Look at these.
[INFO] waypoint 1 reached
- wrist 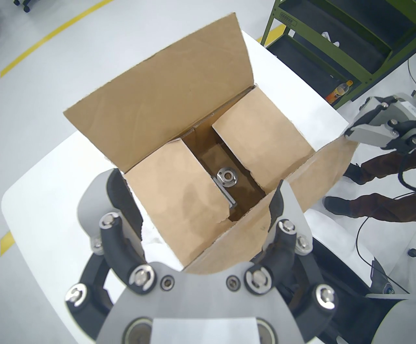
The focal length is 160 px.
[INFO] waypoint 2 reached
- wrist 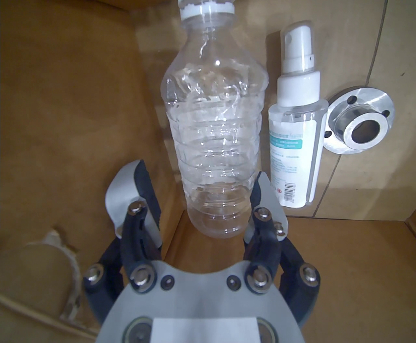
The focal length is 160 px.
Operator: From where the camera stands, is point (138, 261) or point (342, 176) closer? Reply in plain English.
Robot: Point (138, 261), by the look of it.
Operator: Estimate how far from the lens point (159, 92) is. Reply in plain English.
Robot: 5.8 in or so.
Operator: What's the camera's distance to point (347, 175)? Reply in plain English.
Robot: Maybe 5.9 in.
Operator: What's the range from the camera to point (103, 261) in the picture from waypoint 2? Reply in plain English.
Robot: Somewhere near 2.8 in.
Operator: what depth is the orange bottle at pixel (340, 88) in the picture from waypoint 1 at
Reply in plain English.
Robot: Maybe 36.4 in.
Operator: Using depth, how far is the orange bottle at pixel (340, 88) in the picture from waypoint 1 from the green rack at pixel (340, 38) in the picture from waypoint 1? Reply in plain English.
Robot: Close to 11.2 in.
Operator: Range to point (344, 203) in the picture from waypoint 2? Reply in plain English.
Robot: It's 6.7 in away.
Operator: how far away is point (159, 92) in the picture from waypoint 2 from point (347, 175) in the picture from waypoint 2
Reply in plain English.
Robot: They're about 8.0 in apart.
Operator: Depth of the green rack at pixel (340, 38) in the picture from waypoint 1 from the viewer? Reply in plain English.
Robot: It's 31.3 in away.
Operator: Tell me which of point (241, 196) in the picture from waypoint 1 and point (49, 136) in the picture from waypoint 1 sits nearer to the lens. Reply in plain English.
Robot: Point (241, 196) in the picture from waypoint 1.
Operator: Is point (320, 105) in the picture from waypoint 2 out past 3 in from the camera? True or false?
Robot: true
